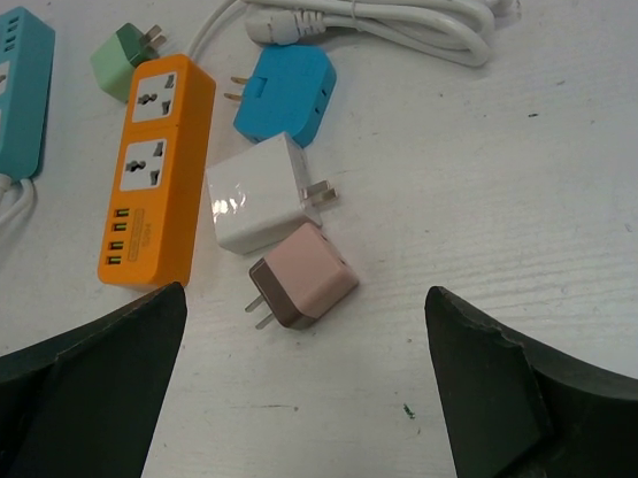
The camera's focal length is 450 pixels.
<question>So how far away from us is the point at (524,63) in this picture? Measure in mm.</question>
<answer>Looks like 245 millimeters.</answer>
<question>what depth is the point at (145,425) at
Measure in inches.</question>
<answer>It's roughly 4.7 inches from the lens.</answer>
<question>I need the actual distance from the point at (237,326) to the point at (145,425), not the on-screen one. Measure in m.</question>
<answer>I get 0.151 meters.</answer>
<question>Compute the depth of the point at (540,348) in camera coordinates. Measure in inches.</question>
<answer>About 3.7 inches from the camera.</answer>
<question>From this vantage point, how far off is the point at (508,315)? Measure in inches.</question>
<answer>8.5 inches, roughly.</answer>
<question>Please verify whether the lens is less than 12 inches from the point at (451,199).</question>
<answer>Yes.</answer>
